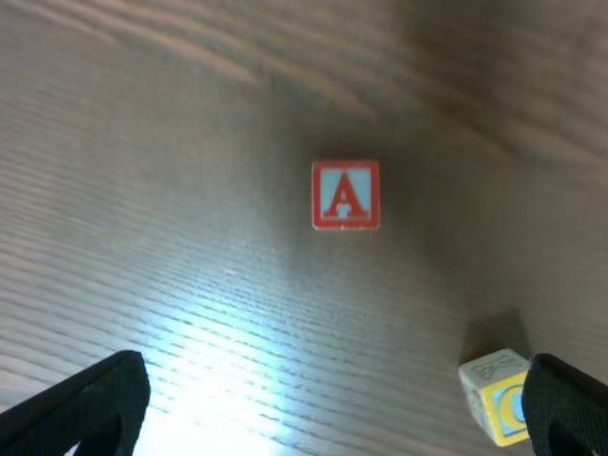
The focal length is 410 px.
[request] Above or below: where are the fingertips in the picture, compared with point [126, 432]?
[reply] In the picture, the fingertips are above point [126, 432].
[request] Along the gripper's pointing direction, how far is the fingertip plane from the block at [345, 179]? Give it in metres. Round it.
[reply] Roughly 0.10 metres ahead of the tips.
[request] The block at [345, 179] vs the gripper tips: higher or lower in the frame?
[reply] In the frame, the block at [345, 179] appears higher than the gripper tips.
